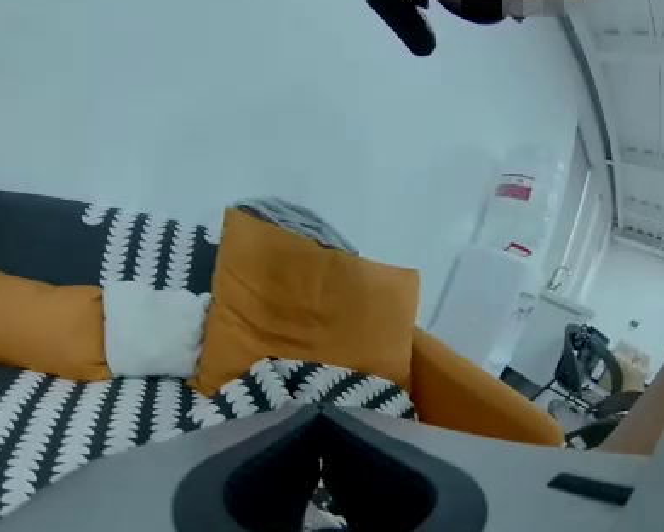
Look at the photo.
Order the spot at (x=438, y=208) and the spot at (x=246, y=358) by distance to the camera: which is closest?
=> It's the spot at (x=246, y=358).
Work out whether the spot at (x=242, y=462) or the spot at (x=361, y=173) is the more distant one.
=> It would be the spot at (x=361, y=173).
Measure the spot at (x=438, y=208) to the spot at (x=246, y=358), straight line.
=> Roughly 81.8 cm.
